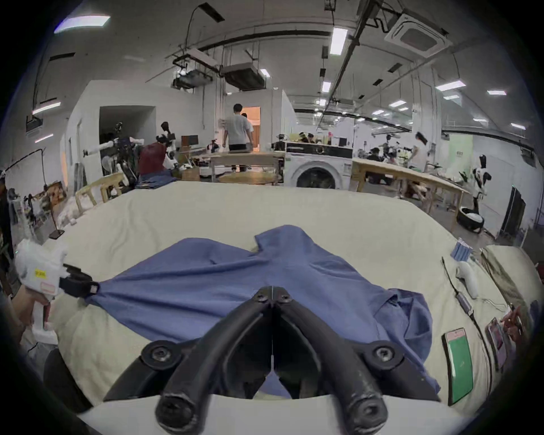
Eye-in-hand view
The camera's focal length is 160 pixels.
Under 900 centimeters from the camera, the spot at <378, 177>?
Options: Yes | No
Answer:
Yes
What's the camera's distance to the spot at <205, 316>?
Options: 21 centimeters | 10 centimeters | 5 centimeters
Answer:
21 centimeters
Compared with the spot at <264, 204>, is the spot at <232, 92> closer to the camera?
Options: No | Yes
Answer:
No
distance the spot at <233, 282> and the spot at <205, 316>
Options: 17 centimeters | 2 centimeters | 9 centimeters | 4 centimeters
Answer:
9 centimeters
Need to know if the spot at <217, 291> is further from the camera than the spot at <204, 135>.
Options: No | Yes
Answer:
No
